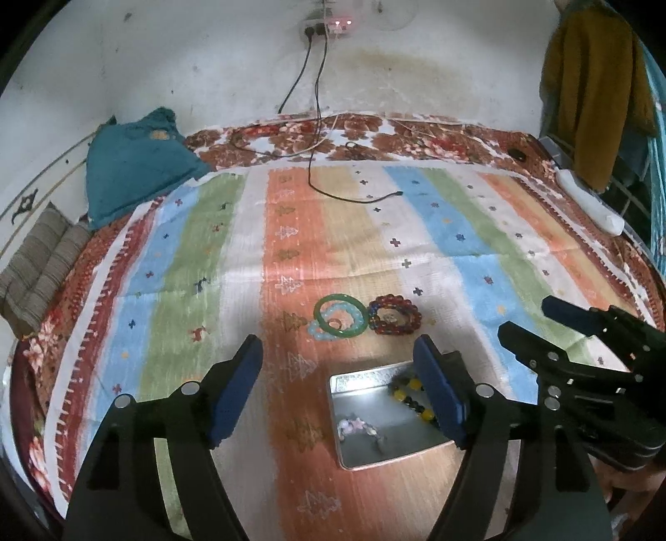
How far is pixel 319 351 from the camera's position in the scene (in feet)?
1.000

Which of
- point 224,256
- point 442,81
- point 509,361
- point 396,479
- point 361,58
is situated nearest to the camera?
point 396,479

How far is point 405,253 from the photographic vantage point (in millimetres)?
429

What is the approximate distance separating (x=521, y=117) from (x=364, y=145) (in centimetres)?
93.7

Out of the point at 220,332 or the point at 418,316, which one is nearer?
the point at 220,332

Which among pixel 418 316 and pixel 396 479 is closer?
pixel 396 479

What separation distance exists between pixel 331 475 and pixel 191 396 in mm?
215

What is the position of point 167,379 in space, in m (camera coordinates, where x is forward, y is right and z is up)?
(0.257, -0.220, -0.136)

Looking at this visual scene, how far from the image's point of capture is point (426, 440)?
8.96 inches

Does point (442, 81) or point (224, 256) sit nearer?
point (224, 256)

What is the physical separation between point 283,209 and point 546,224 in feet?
2.346

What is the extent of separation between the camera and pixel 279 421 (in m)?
0.235

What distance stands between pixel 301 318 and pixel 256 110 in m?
0.892

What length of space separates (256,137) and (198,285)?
64.7 centimetres

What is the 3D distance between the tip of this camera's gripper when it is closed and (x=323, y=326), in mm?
204

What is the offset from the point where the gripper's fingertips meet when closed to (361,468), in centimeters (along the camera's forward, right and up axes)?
(3.3, 2.0, -12.3)

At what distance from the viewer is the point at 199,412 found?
0.211 feet

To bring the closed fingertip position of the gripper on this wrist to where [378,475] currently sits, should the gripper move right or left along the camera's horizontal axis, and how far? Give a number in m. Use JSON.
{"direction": "right", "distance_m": 0.043}

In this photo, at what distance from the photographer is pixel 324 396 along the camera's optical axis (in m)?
0.265

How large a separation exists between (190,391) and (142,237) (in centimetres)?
56.3

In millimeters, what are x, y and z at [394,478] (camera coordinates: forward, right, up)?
(198, 59, -211)

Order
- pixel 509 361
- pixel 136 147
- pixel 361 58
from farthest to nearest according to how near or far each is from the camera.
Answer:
pixel 361 58 → pixel 136 147 → pixel 509 361

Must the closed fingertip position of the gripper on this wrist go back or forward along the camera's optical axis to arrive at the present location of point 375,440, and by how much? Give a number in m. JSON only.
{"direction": "forward", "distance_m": 0.099}

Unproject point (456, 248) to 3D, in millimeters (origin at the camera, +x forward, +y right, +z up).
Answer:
(443, 224, 50)

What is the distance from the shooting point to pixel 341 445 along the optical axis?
0.226 metres

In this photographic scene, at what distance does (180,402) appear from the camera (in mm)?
66

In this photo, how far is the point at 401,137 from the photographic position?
2.664ft
